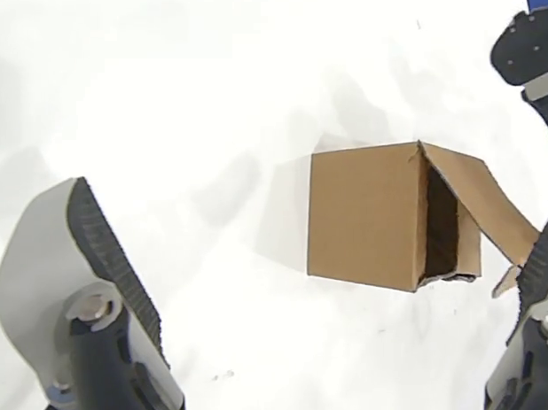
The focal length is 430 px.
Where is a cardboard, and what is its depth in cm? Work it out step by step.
Location: (399, 216)
Edge pixels: (421, 285), (425, 144)
Size in the image = √((425 − 421)² + (285 − 144)²) = 141 px
Physical size ≈ 7.9 cm
Depth = focal length × physical size ÷ size in the image = 430 × 7.9 ÷ 141 = 24.1 cm
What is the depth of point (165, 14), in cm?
20.4
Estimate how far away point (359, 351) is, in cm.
31.4
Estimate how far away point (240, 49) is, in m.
0.236
